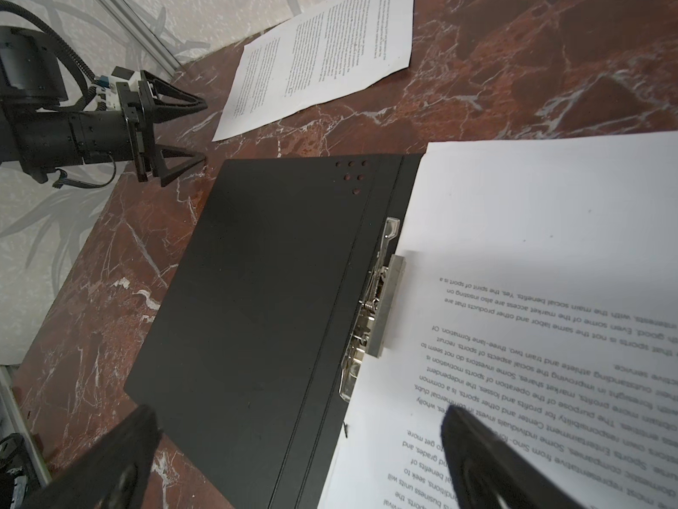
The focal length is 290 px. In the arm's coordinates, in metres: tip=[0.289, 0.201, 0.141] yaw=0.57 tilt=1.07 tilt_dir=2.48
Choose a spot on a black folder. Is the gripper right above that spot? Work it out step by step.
Black folder: at (239, 366)
Where the gripper would land: (394, 421)
Error right in the picture: about -0.136 m
Error up in the picture: about 0.045 m
Picture right, in the arm's axes = (cos(yaw), sin(yaw)) = (cos(0.57), sin(0.57)) = (0.842, 0.540)
Picture up, in the arm's axes = (-sin(yaw), cos(yaw)) = (-0.540, 0.842)
Move = error right * picture right + error up * picture up = -0.136 * (0.842, 0.540) + 0.045 * (-0.540, 0.842) = (-0.139, -0.036) m
Goal = tip + move = (0.289, 0.201) + (-0.139, -0.036) = (0.150, 0.165) m
Length of the move = sqrt((-0.139)^2 + (-0.036)^2) = 0.144 m
Lined up (within 0.02 m)? 0.144 >= 0.02, so no
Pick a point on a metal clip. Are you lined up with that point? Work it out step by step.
Metal clip: at (371, 295)
Where the gripper would land: (394, 421)
Error right in the picture: about -0.004 m
Error up in the picture: about 0.082 m
Picture right, in the arm's axes = (cos(yaw), sin(yaw)) = (cos(0.57), sin(0.57)) = (0.842, 0.540)
Picture up, in the arm's axes = (-sin(yaw), cos(yaw)) = (-0.540, 0.842)
Move = error right * picture right + error up * picture up = -0.004 * (0.842, 0.540) + 0.082 * (-0.540, 0.842) = (-0.048, 0.067) m
Goal = tip + move = (0.289, 0.201) + (-0.048, 0.067) = (0.241, 0.268) m
Length of the move = sqrt((-0.048)^2 + 0.067^2) = 0.082 m
Lined up (within 0.02 m)? 0.082 >= 0.02, so no
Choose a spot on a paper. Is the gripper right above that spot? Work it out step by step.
Paper: at (339, 46)
Where the gripper would land: (394, 421)
Error right in the picture: about 0.000 m
Error up in the picture: about 0.405 m
Picture right, in the arm's axes = (cos(yaw), sin(yaw)) = (cos(0.57), sin(0.57)) = (0.842, 0.540)
Picture up, in the arm's axes = (-sin(yaw), cos(yaw)) = (-0.540, 0.842)
Move = error right * picture right + error up * picture up = 0.000 * (0.842, 0.540) + 0.405 * (-0.540, 0.842) = (-0.219, 0.341) m
Goal = tip + move = (0.289, 0.201) + (-0.219, 0.341) = (0.070, 0.542) m
Length of the move = sqrt((-0.219)^2 + 0.341^2) = 0.405 m
Lined up (within 0.02 m)? 0.405 >= 0.02, so no
